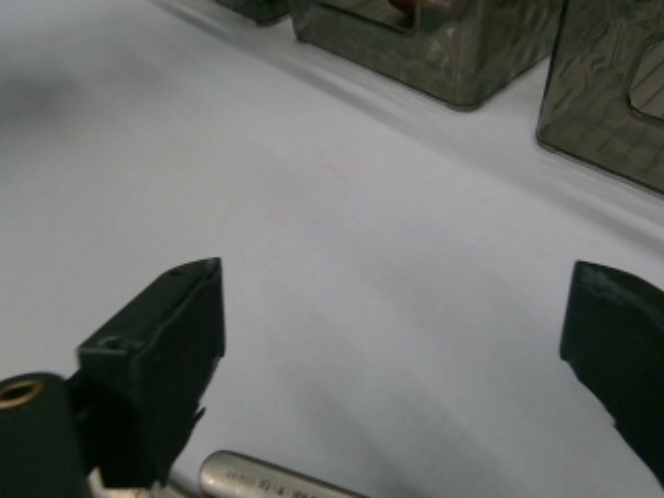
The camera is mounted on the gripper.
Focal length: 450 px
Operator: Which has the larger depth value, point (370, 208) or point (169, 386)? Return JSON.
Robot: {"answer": "point (370, 208)"}
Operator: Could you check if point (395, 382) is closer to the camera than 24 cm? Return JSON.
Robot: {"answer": true}
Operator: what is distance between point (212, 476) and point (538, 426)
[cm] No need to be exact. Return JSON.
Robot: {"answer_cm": 10}
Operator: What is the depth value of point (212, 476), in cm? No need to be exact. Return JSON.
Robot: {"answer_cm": 13}
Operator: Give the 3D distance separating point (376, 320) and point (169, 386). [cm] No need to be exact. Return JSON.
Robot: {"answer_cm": 10}
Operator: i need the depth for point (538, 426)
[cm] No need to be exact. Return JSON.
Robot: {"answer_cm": 13}
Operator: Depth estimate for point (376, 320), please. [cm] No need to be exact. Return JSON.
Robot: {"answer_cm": 16}
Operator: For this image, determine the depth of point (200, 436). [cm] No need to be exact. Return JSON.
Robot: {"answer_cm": 14}
